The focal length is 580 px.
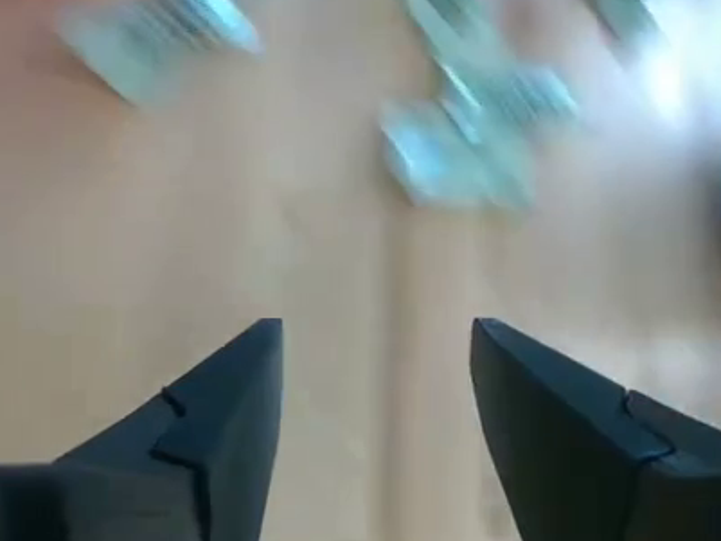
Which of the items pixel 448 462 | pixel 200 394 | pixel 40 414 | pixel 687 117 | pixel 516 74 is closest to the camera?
pixel 200 394

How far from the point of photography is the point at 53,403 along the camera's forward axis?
0.513 feet

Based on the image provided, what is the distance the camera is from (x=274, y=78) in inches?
7.60

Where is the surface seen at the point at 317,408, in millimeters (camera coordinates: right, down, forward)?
(-14, 44, 188)

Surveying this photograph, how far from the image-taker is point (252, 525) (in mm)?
84

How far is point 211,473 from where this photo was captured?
60 millimetres

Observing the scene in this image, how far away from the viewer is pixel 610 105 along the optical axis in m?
0.26

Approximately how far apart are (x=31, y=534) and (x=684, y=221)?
29.0 cm

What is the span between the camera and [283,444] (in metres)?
0.18

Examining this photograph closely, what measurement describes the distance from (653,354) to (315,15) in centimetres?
19.3

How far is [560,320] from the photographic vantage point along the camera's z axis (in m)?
0.23

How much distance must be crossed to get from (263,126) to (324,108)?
23mm

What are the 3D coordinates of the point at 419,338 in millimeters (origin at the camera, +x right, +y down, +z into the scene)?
(20, 23, 206)

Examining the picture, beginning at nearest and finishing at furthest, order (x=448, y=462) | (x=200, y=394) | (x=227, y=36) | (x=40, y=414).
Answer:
1. (x=200, y=394)
2. (x=40, y=414)
3. (x=227, y=36)
4. (x=448, y=462)

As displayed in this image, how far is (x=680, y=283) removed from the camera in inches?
10.38

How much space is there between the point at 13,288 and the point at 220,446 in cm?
12.2

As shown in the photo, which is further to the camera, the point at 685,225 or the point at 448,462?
the point at 685,225

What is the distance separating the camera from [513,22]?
24.0 cm

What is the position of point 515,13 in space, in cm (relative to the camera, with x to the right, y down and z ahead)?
(6.4, -10.6, 24.1)

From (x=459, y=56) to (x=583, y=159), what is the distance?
0.07m

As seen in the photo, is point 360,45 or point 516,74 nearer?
point 360,45

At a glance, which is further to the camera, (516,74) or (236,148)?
(516,74)

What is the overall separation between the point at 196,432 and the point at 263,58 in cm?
15.6
